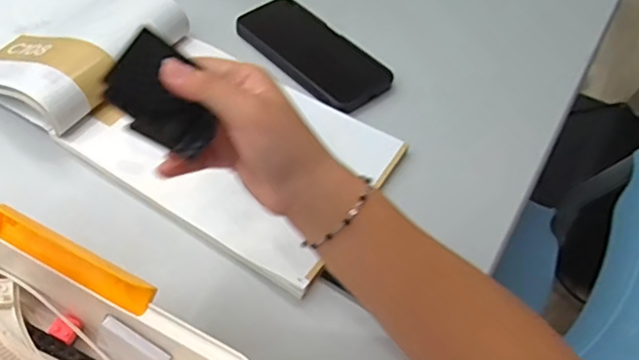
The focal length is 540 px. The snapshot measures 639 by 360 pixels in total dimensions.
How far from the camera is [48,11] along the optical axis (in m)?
0.555

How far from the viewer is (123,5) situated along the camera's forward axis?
547mm

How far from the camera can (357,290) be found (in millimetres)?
353

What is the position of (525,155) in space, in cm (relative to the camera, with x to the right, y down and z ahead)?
(26.1, -2.8, 78.2)

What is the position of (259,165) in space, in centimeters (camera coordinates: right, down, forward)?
(-3.6, -0.8, 30.6)

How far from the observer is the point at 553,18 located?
0.822 metres

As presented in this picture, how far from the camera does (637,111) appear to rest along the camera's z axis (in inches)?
66.90

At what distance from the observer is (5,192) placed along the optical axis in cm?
43.9

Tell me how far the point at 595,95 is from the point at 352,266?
1.687 meters

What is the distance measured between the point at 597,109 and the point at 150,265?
158.9 cm

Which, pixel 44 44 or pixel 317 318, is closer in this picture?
pixel 317 318

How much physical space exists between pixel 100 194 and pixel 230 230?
0.413 feet

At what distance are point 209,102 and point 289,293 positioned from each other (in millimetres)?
181

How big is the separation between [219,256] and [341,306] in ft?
0.336

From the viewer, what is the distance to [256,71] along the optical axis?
1.068ft

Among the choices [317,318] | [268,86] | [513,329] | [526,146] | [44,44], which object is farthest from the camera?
[526,146]

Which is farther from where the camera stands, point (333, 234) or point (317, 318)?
point (317, 318)

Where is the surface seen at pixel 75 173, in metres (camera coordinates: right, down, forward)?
(-0.220, -0.007, 0.453)

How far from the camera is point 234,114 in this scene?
0.951 ft

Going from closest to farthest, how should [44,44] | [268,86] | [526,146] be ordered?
[268,86] < [44,44] < [526,146]

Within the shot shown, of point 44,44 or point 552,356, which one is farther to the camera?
point 44,44

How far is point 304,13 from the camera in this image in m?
0.631

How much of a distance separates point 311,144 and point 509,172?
0.553 meters
